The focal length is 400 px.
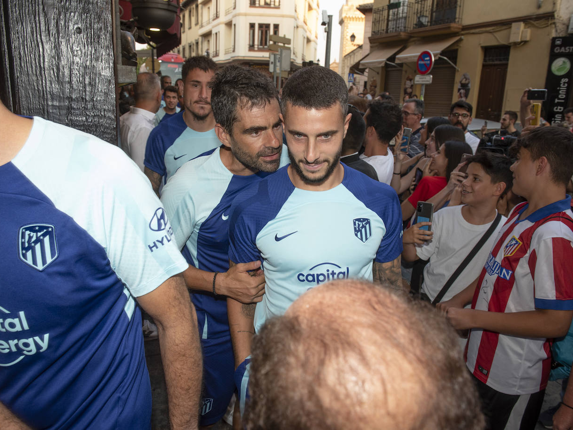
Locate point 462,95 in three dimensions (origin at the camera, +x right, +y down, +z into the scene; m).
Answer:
(4.13, -2.80, 9.44)

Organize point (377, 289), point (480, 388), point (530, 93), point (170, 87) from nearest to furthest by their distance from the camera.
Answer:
1. point (377, 289)
2. point (480, 388)
3. point (530, 93)
4. point (170, 87)

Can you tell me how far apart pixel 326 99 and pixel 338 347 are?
69.5 inches

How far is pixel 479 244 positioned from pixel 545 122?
4.80m

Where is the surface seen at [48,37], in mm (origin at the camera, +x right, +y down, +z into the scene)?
(-960, -717, 1569)

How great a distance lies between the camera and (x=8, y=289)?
1181 mm

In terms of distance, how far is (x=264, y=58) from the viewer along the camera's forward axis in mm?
42415

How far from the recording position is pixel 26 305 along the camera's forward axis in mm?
1202

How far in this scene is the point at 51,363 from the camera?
1306 mm

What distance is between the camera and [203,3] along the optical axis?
50527 mm

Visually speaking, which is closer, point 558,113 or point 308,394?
point 308,394

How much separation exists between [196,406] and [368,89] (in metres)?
25.7

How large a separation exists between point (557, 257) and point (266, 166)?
178 centimetres

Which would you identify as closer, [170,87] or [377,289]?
[377,289]

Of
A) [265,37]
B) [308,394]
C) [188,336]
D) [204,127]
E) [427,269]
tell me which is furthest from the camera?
[265,37]

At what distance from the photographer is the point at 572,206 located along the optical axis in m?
4.31

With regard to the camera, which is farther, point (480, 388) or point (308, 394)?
point (480, 388)

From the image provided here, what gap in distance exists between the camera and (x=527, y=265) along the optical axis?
239 centimetres

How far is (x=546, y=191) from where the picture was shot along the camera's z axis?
8.21 ft

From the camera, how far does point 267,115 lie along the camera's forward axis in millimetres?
2675

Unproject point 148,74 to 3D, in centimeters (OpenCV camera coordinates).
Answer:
(-229, -232, 648)

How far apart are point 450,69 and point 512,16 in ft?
11.4

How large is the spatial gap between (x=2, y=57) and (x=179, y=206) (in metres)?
1.24
